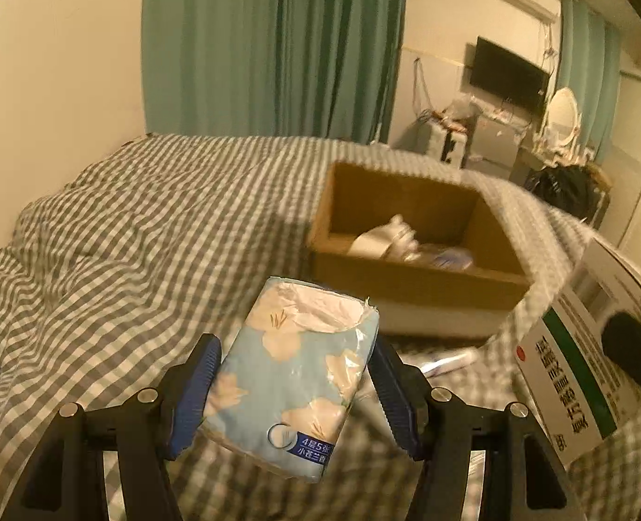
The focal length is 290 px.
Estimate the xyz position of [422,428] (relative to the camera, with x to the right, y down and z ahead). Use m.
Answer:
(0.030, 0.047, 0.068)

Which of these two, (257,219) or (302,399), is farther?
(257,219)

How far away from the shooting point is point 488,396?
23.1 centimetres

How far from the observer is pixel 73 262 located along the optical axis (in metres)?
0.270

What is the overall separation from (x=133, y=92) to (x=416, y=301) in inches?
32.45

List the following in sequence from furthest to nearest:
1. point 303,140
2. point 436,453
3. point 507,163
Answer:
point 507,163 → point 303,140 → point 436,453

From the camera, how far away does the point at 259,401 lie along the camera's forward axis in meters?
0.091

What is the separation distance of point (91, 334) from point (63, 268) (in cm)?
17.3

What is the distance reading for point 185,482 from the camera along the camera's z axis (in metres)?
0.131

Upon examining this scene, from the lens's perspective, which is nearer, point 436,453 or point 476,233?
point 436,453

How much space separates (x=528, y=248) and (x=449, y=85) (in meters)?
2.014

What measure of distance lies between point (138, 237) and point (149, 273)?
0.071 metres

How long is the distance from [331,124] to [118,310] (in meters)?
2.364

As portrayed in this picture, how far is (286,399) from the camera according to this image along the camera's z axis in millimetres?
92

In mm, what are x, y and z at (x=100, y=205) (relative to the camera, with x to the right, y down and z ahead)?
(-327, -85, 334)

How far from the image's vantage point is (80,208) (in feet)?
1.025

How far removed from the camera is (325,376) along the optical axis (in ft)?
0.321

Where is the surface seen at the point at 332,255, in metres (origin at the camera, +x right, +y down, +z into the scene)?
(0.009, -0.004, 0.225)

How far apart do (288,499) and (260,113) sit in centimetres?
203.6

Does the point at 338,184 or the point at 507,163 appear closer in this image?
the point at 338,184

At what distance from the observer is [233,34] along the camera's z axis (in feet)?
3.497

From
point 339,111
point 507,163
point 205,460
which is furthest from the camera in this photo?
point 339,111

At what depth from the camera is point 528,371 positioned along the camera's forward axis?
178 millimetres
